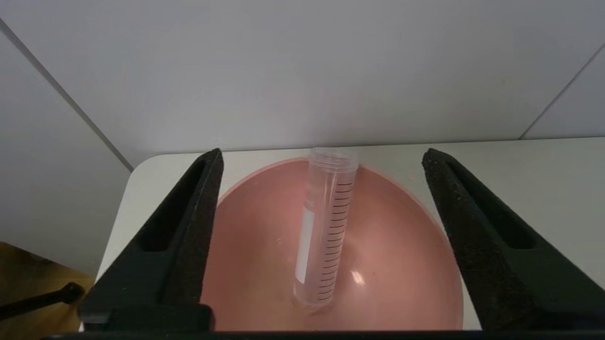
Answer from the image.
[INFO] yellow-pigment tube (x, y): not visible
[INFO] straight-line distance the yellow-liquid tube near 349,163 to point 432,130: can't see any yellow-liquid tube
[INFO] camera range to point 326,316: 0.216 m
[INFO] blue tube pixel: not in view
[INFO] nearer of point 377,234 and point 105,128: point 377,234
